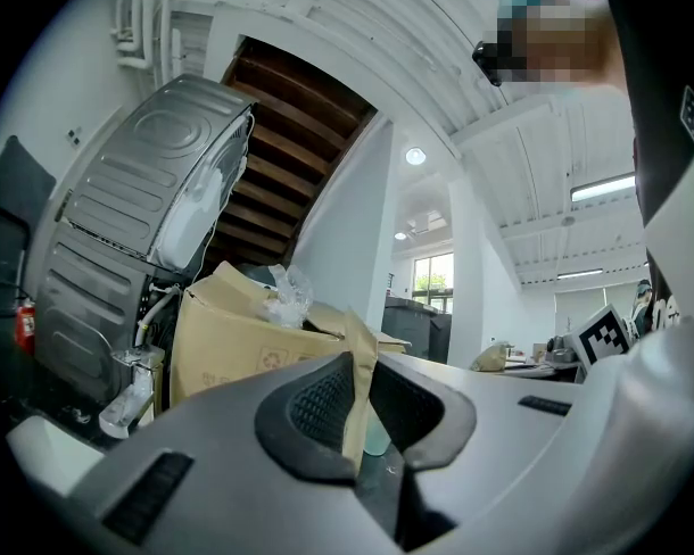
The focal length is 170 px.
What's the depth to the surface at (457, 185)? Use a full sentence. In camera coordinates, the surface at (457, 185) has a depth of 1.40 m.
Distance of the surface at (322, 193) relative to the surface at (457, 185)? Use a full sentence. Between the surface at (457, 185) and the surface at (322, 193), the distance is 1.36 m.
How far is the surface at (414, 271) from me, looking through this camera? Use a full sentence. The distance from the camera to the surface at (414, 271) is 3.88 m.
